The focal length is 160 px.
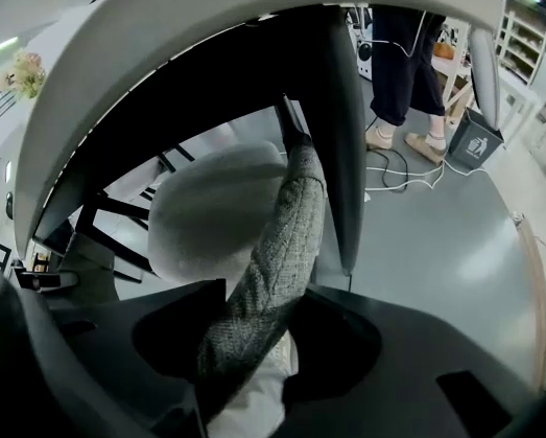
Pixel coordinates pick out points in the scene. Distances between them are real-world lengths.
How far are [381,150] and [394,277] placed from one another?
683 millimetres

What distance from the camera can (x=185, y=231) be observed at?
0.890 feet

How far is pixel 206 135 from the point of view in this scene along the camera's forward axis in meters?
1.292

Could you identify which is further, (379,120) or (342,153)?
(379,120)

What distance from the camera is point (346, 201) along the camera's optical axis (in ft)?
0.500

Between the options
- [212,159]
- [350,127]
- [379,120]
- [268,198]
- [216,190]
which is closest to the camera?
[350,127]

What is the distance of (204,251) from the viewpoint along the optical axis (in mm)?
244

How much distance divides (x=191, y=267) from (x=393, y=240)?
756 millimetres

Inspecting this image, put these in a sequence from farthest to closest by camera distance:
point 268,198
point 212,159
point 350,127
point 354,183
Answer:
1. point 212,159
2. point 268,198
3. point 354,183
4. point 350,127

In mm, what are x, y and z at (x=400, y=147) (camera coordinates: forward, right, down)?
(751, 765, -399)

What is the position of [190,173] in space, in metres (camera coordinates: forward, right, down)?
(0.343, -0.201, -0.111)

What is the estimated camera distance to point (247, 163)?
293 millimetres

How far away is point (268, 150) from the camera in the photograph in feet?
0.998

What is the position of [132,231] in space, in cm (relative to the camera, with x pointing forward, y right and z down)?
(104.5, -118.4, 13.3)

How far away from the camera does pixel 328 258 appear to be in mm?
670

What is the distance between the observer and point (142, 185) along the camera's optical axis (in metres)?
0.501

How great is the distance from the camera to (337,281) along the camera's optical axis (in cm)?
61.8

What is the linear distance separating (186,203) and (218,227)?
10.9 cm

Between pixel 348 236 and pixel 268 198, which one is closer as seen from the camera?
pixel 348 236

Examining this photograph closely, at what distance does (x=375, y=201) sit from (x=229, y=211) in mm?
715

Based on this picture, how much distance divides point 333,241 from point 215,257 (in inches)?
22.86

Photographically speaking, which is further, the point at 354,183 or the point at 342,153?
the point at 354,183

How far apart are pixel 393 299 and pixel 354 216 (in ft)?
2.036
